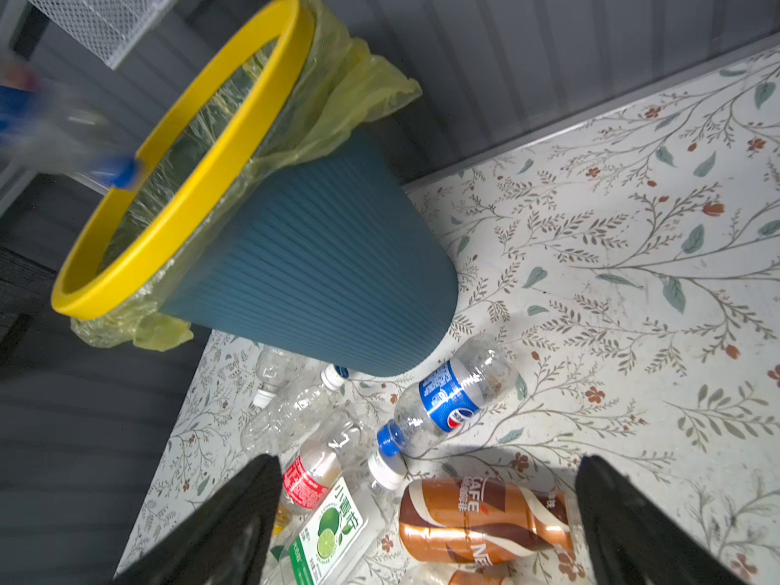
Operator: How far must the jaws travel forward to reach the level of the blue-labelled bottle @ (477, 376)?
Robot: 17.3 cm
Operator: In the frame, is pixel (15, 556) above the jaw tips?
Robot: no
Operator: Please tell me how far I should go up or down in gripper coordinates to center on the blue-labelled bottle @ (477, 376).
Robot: down by 11.9 cm
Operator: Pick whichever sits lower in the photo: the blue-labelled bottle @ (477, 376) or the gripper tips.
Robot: the gripper tips
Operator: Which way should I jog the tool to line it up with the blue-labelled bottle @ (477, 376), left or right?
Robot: right
